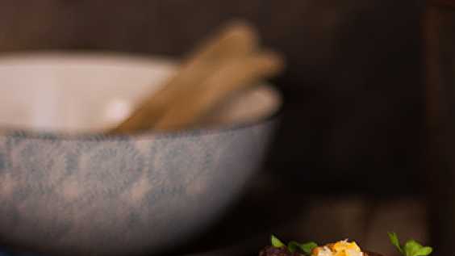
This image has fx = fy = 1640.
Question: Give the depth of the wooden spoon seen at (192,73) relative to the camera.
[1] 0.356 m [2] 0.507 m [3] 0.724 m [4] 1.032 m
Answer: 4

